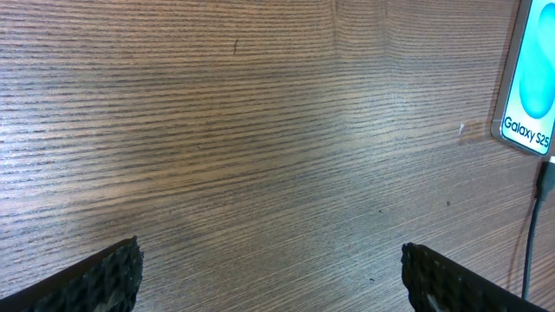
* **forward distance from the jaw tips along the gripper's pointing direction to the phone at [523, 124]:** 14 centimeters.
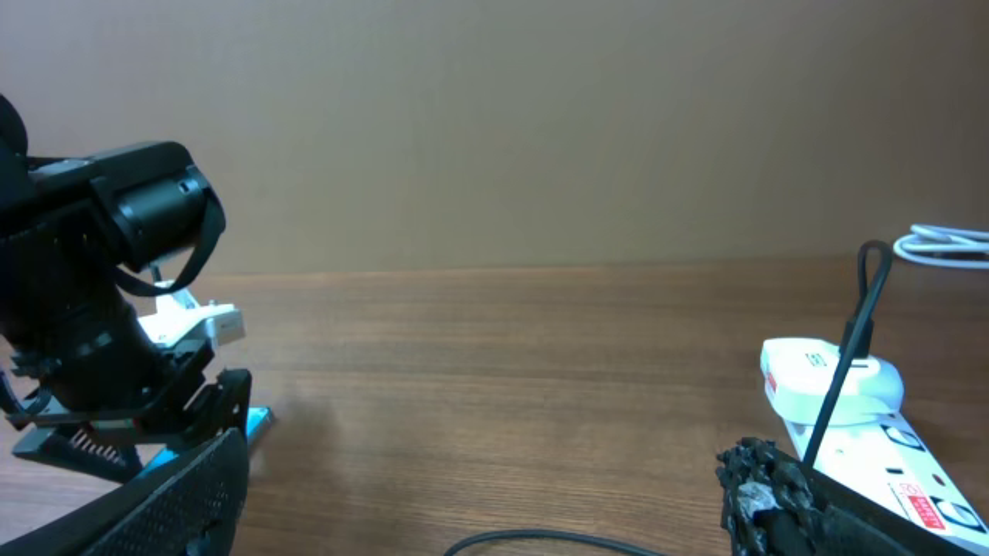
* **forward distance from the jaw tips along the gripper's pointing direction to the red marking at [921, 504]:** 11 centimeters.
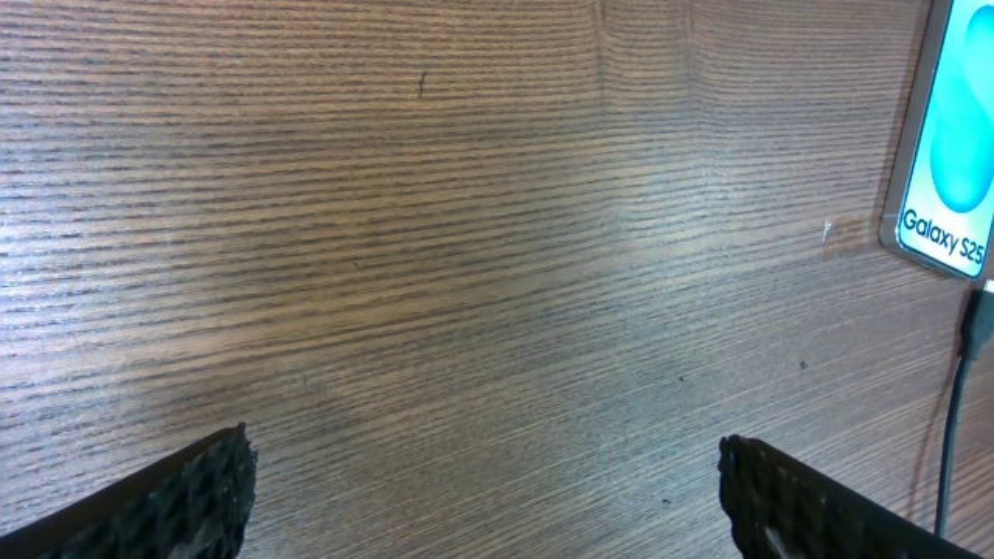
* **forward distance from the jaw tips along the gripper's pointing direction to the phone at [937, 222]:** 14 centimeters.
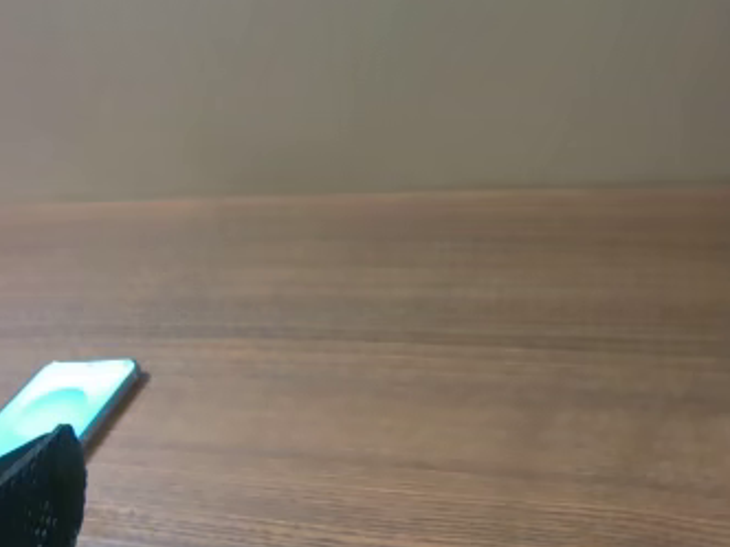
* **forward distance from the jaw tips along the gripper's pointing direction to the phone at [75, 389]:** 26 centimeters.
